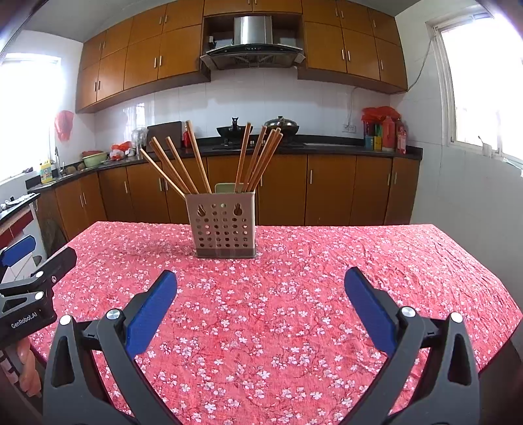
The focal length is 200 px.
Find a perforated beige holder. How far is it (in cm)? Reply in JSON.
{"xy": [220, 219], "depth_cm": 37.3}
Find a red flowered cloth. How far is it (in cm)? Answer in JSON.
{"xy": [262, 340], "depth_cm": 22.7}
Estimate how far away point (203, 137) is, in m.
1.886
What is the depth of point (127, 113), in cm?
174.0
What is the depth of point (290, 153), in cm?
142.9
